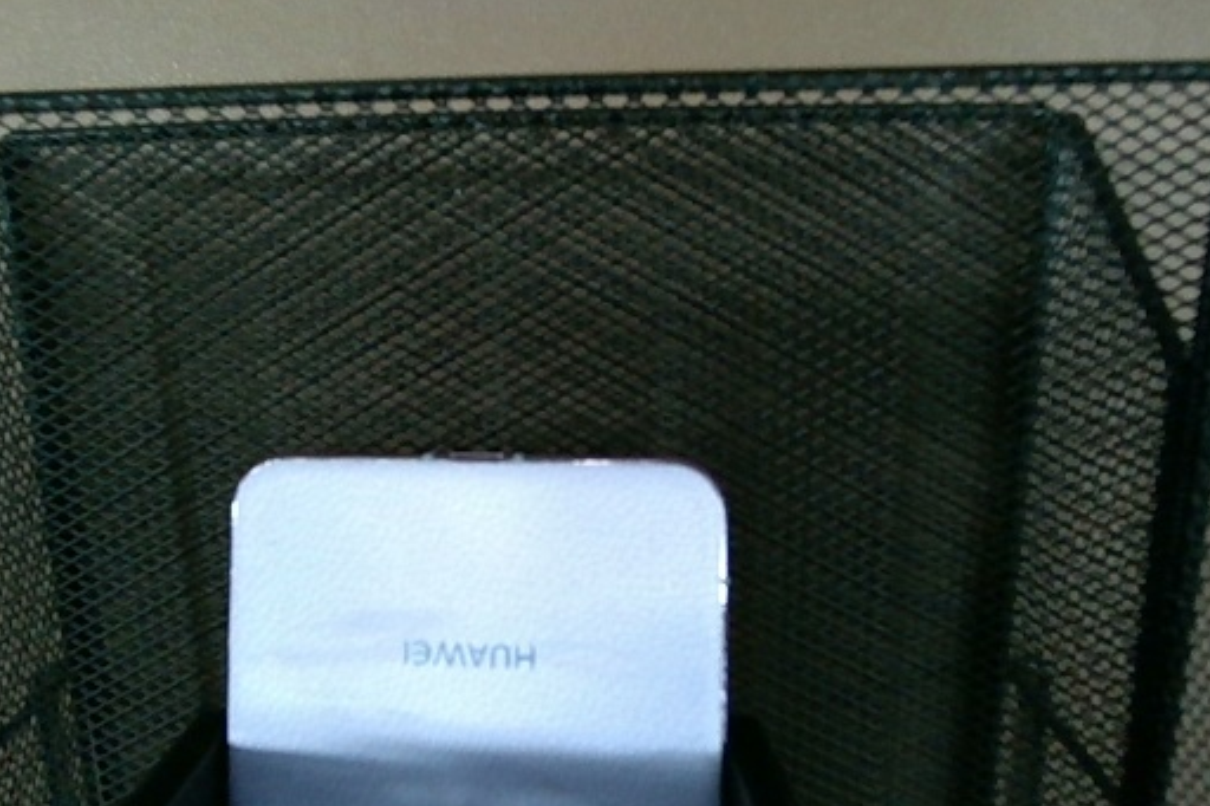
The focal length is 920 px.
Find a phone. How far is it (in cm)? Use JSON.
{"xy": [476, 670], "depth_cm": 13.6}
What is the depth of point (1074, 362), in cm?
20.0
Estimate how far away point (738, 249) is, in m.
0.210
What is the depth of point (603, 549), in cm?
13.5
